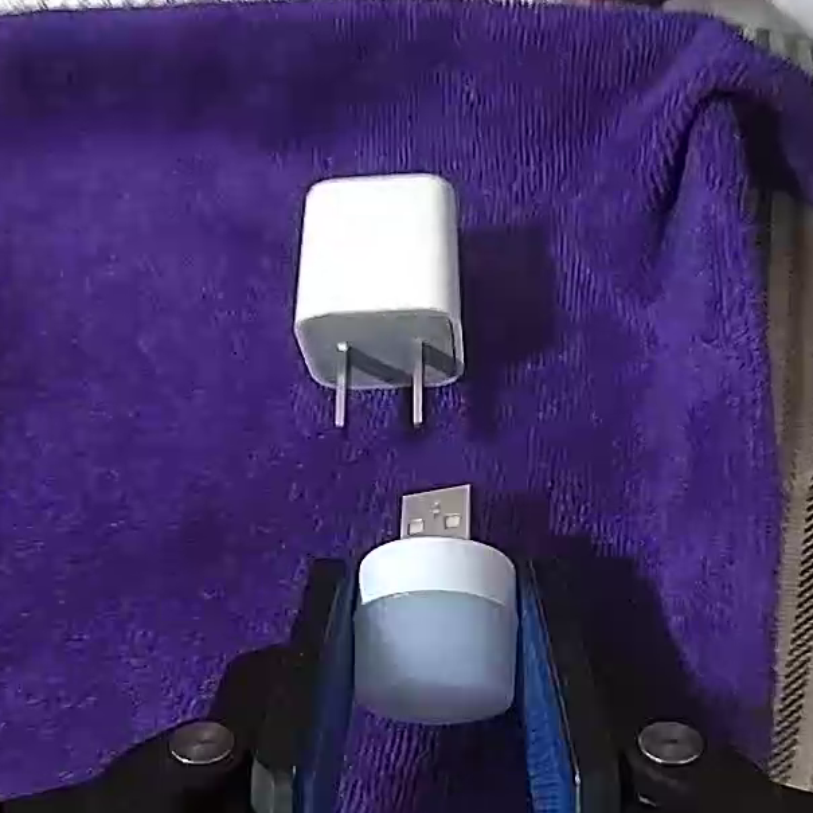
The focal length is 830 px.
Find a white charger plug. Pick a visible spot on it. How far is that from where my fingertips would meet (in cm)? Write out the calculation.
Where the fingertips would meet: pixel (443, 602), depth ≈ 12.9 cm
White charger plug: pixel (378, 305), depth ≈ 12.9 cm
Ahead = object depth - fingertip depth = 12.9 - 12.9 = 0.0 cm
Right of the fingertips ≈ -1.0 cm
Down from the fingertips ≈ -4.7 cm
Total distance = √(ahead² + right² + down²) = √(0.0² + (-1.0)² + (-4.7)²) = 4.8 cm
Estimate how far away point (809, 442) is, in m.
0.145
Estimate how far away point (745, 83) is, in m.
0.134
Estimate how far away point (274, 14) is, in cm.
15.8
